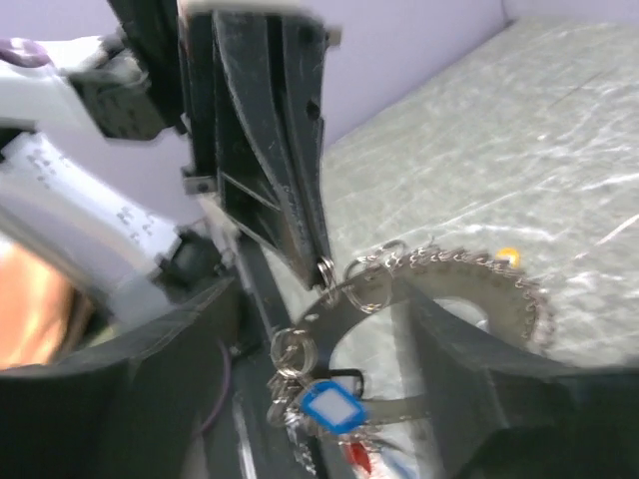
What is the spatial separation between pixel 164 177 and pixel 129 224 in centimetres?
30.8

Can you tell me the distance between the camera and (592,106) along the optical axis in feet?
1.790

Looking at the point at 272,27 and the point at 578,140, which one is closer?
the point at 272,27

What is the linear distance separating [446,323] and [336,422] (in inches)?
4.47

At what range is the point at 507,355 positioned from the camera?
76 millimetres

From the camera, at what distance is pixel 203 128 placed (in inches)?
8.03

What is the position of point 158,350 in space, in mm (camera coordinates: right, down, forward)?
(-36, 24, 82)

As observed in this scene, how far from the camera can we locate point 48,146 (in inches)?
16.95

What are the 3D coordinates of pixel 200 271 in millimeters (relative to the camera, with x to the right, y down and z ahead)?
(-164, 44, 507)

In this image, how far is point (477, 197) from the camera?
529mm

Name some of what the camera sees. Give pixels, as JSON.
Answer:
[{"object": "keyring", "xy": [469, 267]}]

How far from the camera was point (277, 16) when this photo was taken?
17.2cm

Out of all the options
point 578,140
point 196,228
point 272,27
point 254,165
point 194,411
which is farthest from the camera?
point 196,228

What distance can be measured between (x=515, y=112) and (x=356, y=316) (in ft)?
1.864

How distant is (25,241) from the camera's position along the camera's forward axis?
688 millimetres

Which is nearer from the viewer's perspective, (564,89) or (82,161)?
(564,89)

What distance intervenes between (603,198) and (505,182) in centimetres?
11.6

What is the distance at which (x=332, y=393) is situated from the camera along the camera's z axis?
18.4 centimetres
